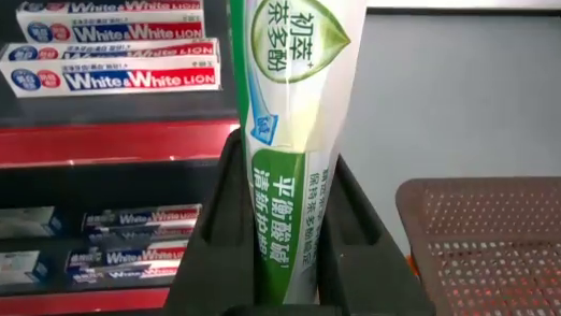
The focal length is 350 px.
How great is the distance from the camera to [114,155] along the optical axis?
0.353 m

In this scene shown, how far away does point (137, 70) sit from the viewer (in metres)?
0.348

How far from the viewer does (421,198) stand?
0.403 metres

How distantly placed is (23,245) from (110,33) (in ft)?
1.642

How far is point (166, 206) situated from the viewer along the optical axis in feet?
2.223

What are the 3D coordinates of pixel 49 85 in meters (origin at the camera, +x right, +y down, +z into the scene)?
(-0.243, -0.076, 0.348)

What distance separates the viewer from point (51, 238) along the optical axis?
658 mm

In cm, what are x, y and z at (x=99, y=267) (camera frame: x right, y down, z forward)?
(-32.1, 19.4, 60.0)

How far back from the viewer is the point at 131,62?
342mm

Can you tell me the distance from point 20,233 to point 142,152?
507mm

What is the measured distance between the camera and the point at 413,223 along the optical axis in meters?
0.379

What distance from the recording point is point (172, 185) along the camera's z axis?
2.257 ft

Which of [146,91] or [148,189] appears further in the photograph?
[148,189]

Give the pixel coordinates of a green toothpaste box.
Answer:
(300, 65)

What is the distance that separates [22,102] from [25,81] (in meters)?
0.028

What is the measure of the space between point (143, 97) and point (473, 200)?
386mm

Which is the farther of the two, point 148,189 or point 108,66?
point 148,189
